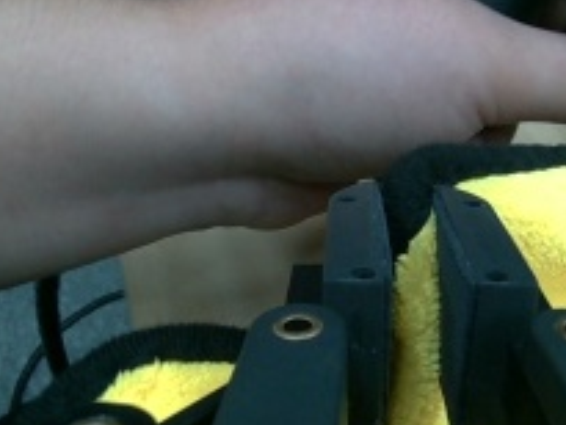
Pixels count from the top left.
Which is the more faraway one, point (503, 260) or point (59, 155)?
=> Looks like point (59, 155).
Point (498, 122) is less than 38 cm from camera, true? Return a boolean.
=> True
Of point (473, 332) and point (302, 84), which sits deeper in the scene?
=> Probably point (302, 84).
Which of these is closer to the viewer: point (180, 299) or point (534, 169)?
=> Going with point (534, 169).
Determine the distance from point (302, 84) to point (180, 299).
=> About 11.5 cm apart.
